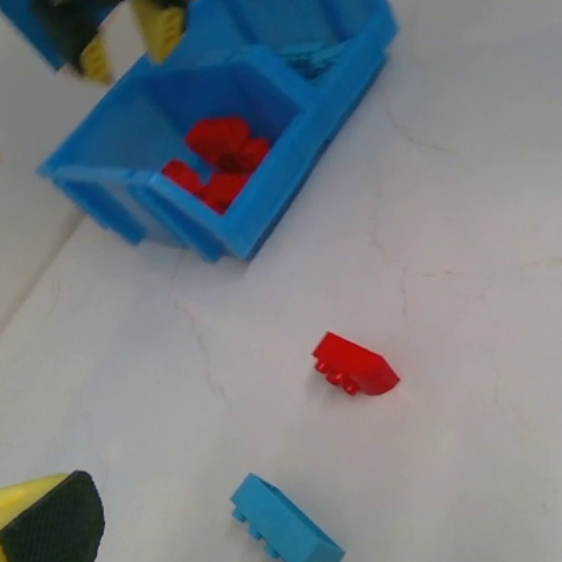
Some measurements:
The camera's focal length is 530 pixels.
The light blue lego at (309, 553) — depth in centimeters? -> 27
Can you tell how far the red lego at (348, 364) is from the camera in centimeters? -> 32
How much length does the red lego at (348, 364) have in centimeters? -> 5
